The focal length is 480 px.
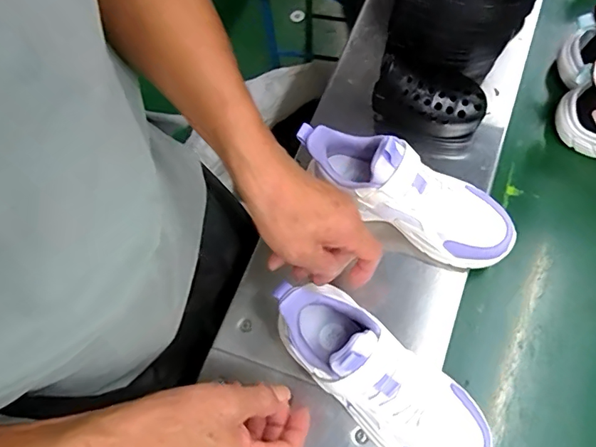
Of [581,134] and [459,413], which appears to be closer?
[459,413]

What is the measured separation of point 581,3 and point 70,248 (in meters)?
0.76

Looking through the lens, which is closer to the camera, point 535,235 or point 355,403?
point 355,403

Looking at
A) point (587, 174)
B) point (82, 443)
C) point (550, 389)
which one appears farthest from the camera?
point (587, 174)

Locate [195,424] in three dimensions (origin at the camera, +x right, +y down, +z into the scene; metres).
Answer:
(-0.065, 0.137, 0.358)

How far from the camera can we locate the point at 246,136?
1.219 ft

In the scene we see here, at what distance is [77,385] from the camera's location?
434mm

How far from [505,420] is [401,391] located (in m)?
0.16

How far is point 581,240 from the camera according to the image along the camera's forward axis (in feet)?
1.68

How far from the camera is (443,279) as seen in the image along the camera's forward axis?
1.695 feet

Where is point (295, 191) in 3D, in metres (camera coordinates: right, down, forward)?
(0.001, -0.026, 0.379)

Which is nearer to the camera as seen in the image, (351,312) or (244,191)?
(244,191)

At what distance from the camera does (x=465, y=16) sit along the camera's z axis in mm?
465

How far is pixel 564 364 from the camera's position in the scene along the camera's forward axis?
484mm

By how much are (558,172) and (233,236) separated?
43.8cm

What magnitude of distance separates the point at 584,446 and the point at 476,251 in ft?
0.75

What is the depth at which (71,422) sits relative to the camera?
1.181 ft

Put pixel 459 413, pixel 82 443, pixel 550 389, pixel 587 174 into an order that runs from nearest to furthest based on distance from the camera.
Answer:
pixel 82 443 → pixel 459 413 → pixel 550 389 → pixel 587 174

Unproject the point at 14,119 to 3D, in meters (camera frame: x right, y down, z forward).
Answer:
(-0.132, -0.051, 0.262)

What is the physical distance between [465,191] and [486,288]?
0.12m

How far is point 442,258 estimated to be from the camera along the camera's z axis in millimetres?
501

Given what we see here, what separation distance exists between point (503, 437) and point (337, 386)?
0.664ft

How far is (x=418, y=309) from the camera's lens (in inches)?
19.98
